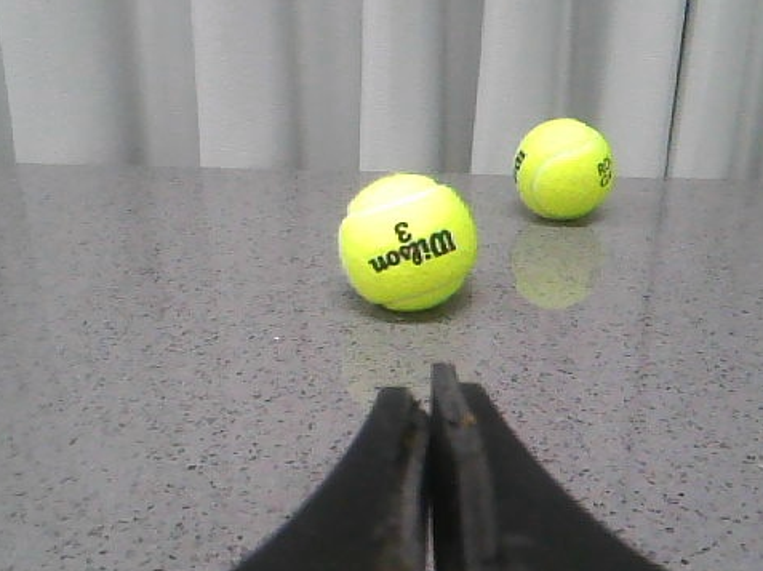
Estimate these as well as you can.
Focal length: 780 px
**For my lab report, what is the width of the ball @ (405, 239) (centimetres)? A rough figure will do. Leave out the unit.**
7

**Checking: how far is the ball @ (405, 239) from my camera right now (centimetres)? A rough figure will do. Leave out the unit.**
36

